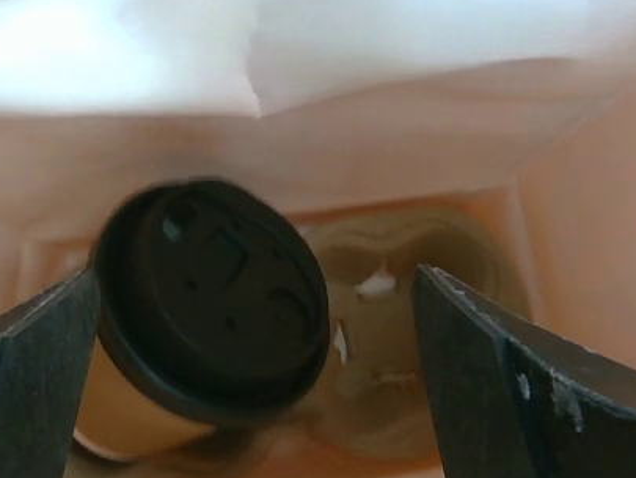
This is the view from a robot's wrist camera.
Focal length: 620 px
Work out how far pixel [44, 323] is from the camera's viewpoint.
[1] 16.1 cm
[2] 10.9 cm
[3] 23.8 cm
[4] 35.3 cm
2
Work out how far pixel [481, 318] is from the camera's viewpoint.
[1] 7.6 cm
[2] 11.2 cm
[3] 5.1 cm
[4] 16.5 cm
2
Work out how far pixel [481, 442] is from the camera's viewpoint.
[1] 5.5 cm
[2] 10.9 cm
2
Work out how far pixel [627, 393] is from the camera's viewpoint.
[1] 8.1 cm
[2] 3.7 cm
[3] 17.6 cm
[4] 1.7 cm
1
Work out how far pixel [486, 352] is from the camera's viewpoint.
[1] 32.1 cm
[2] 10.6 cm
[3] 18.4 cm
[4] 56.0 cm
2
Work out how far pixel [5, 367] is from the camera's viewpoint.
[1] 15.7 cm
[2] 9.2 cm
[3] 26.8 cm
[4] 45.8 cm
2
Work out how far pixel [486, 352] is from pixel [572, 360]. (in cm)
1.5 cm.
